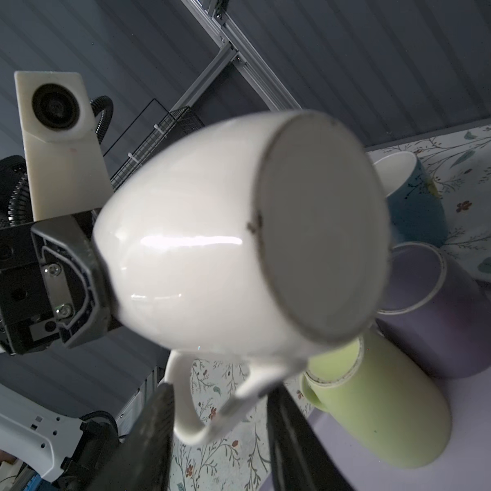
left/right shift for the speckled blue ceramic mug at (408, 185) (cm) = 20 to the right
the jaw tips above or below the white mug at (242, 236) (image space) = below
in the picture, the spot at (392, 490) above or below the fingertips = below
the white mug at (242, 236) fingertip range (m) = 0.07
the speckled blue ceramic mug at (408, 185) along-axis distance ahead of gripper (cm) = 22
